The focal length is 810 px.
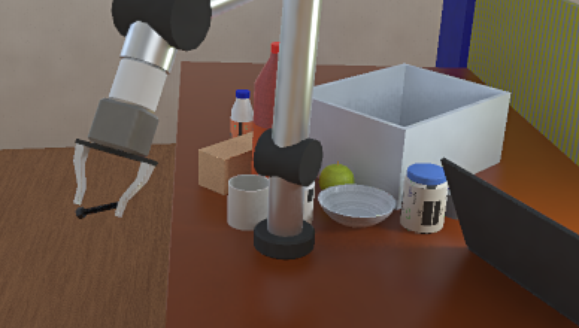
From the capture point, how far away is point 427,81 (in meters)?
1.939

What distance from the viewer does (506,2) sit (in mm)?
2309

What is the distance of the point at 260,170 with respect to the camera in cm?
136.5

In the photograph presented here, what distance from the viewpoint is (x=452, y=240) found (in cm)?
148.1

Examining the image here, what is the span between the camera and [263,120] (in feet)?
5.051

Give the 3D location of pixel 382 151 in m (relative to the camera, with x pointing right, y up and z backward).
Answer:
(0.185, 0.025, -1.582)

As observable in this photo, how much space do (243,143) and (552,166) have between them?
73.4 centimetres

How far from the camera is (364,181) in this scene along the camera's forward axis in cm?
163.5

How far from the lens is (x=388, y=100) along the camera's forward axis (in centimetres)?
196.7

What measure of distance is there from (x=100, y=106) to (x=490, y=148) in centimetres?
108.2

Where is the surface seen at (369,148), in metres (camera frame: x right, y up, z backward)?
(0.160, 0.032, -1.605)

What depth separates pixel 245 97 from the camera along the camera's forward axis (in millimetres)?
1744

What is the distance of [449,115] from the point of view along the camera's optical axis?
163.3 cm

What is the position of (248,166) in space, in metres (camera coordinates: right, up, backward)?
(-0.083, -0.004, -1.654)
